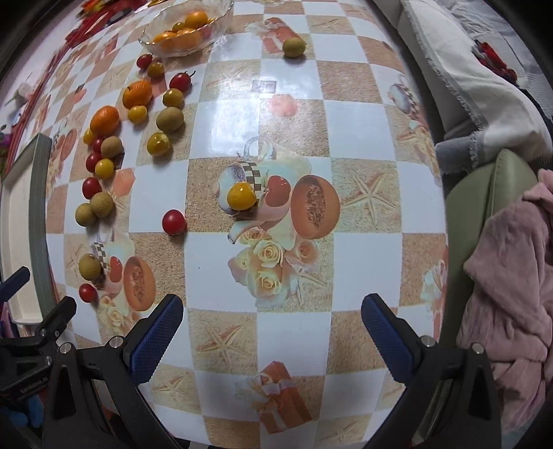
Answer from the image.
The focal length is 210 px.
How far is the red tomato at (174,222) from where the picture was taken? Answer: approximately 15.7 cm
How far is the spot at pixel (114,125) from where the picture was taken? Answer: approximately 16.6 cm
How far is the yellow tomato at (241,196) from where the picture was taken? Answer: approximately 15.6 cm
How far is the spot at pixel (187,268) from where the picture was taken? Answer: approximately 17.0 cm
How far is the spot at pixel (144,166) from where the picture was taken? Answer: approximately 17.4 cm
